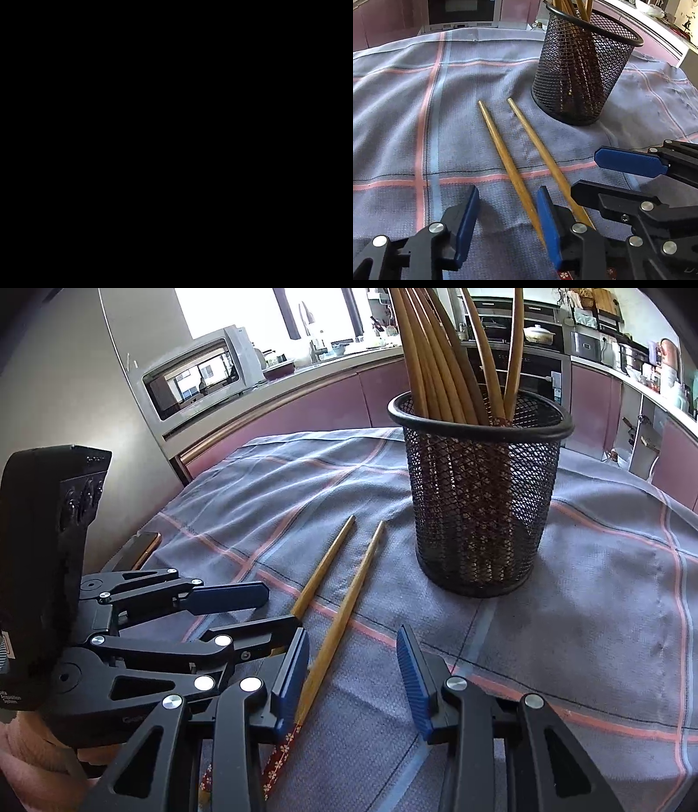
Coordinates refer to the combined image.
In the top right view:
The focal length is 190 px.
How much farther pixel (435, 85) is than the grey-blue checked tablecloth seen at (364, 128) from the camera: 5.0 centimeters.
In this image, the depth of pixel (432, 256) is roughly 5.6 centimeters.
The grey-blue checked tablecloth seen at (364, 128) and pixel (435, 85) are 8.5 centimeters apart.
From the viewpoint of this photo, pixel (588, 19) is 15.9 centimeters away.
As for pixel (655, 89) and pixel (421, 110), the farther away is pixel (655, 89).
The depth of pixel (570, 172) is 15.1 centimeters.
The distance from the camera to pixel (578, 8) is 15.7 centimeters.
